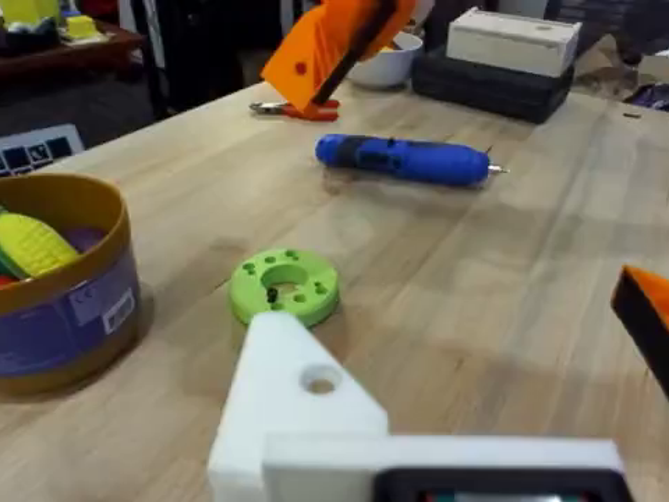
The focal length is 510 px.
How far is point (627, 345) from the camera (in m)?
0.402
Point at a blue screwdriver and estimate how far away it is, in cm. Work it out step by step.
Position in the image: (435, 162)
Endpoints: (316, 152), (505, 169)
Span in the image = √((505 - 316)² + (169 - 152)²) = 190 px
Physical span ≈ 23.6 cm
Distance = focal length × physical span / span in the image = 510 × 23.6 / 190 = 63.3 cm
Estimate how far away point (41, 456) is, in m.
0.301
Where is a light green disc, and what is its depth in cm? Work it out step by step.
Position in the image: (280, 269)
Endpoints: (231, 284), (338, 289)
Span in the image = √((338 - 231)² + (289 - 284)²) = 107 px
Physical span ≈ 8.5 cm
Distance = focal length × physical span / span in the image = 510 × 8.5 / 107 = 40.5 cm
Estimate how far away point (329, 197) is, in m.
0.564
